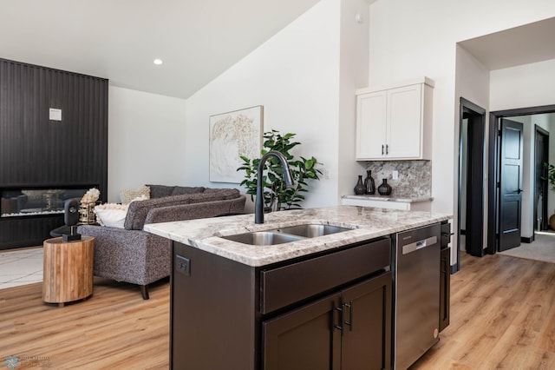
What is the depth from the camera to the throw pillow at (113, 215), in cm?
339.6
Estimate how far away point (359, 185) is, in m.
4.62
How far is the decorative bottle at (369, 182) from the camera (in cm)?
461.7
